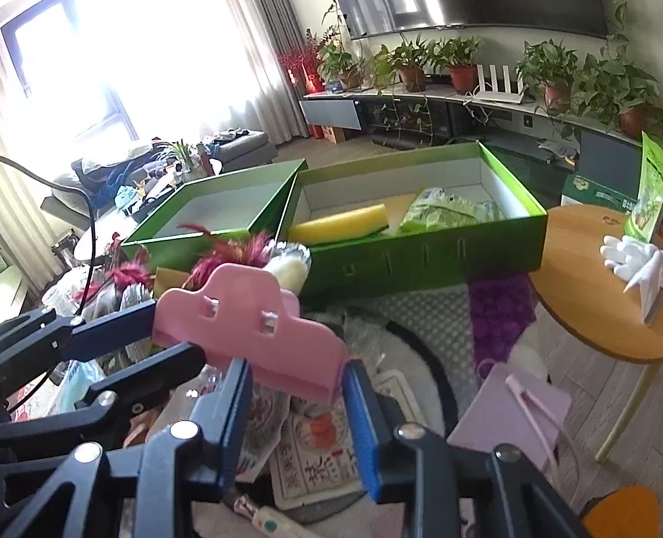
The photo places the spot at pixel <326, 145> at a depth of 247.5 centimeters.
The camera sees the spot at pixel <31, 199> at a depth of 171.2 centimeters.
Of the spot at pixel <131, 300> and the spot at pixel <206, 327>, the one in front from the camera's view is the spot at pixel <206, 327>.
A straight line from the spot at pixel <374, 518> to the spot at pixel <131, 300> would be 26.5 centimeters long.
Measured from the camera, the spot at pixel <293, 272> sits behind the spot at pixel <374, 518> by 8.5 centimeters.
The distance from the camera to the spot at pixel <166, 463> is 5.8 centimeters.
